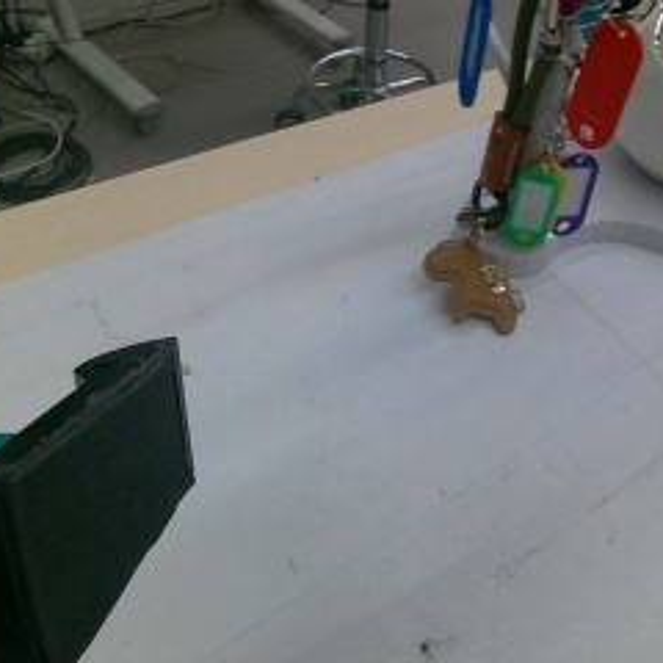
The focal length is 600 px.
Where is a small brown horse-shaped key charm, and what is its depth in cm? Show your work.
Pixel: (473, 283)
Edges: (451, 241), (494, 330)
Size in pixels = √((494 - 451)² + (330 - 241)²) = 99 px
Actual size ≈ 5.1 cm
Distance from the camera = focal length · actual size / size in pixels = 600 · 5.1 / 99 = 30.9 cm
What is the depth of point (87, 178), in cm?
125.6
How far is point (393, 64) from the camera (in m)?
1.524
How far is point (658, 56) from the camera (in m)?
0.307
